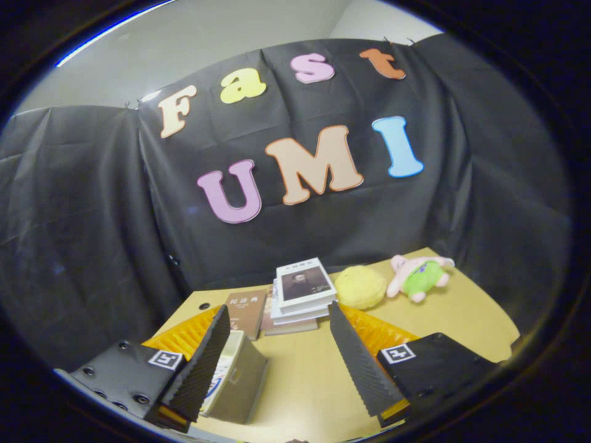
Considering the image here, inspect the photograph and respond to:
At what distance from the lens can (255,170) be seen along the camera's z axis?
2.791 ft

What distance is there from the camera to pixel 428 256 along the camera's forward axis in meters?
0.756

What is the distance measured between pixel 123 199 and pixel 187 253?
1.630 ft

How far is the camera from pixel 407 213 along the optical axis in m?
0.802

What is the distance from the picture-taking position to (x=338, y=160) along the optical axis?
793 millimetres

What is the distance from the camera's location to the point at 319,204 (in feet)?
2.833

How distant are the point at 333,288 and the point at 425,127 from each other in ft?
2.878

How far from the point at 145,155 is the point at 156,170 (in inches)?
5.76

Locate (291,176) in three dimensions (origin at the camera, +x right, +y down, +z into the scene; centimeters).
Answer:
(-1.5, -21.7, 83.9)

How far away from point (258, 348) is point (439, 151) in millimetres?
1110

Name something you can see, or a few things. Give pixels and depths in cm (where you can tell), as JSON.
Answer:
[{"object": "tan table", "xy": [454, 319]}, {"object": "yellow round plush", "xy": [360, 287], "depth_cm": 53.3}, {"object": "grey-beige storage box", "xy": [238, 382]}, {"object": "brown book", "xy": [247, 312], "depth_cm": 59.6}, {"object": "pink-and-green plush toy", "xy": [419, 277], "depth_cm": 48.9}]

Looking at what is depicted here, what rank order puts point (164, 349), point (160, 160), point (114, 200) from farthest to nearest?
point (160, 160) → point (114, 200) → point (164, 349)

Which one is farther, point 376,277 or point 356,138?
point 356,138

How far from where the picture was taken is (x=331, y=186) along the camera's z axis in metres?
0.830

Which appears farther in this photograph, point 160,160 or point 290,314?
point 160,160

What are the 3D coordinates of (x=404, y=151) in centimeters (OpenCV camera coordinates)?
(47.9, -35.3, 73.7)

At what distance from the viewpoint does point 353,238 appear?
0.885m

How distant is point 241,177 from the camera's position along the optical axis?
86.6 centimetres
